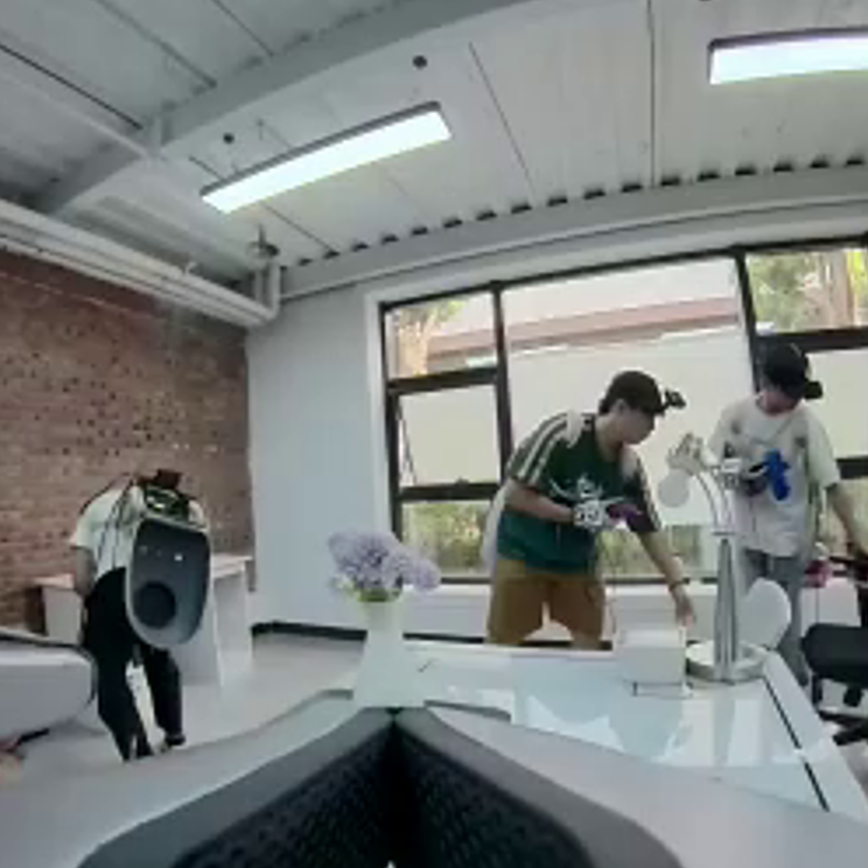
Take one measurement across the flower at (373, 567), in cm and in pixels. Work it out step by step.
Physical size ~ 12.7 cm
Endpoints: (337, 567), (435, 567)
Size in pixels = 435 - 337 = 98 px
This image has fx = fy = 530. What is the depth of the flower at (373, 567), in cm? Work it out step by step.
Distance from the camera = focal length * physical size / size in pixels = 530 * 12.7 / 98 = 68.7 cm
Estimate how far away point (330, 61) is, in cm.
168.5
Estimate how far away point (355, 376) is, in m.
3.831
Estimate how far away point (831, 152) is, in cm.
231.5
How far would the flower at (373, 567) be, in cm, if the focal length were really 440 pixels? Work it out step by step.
Distance from the camera = focal length * physical size / size in pixels = 440 * 12.7 / 98 = 57.0 cm
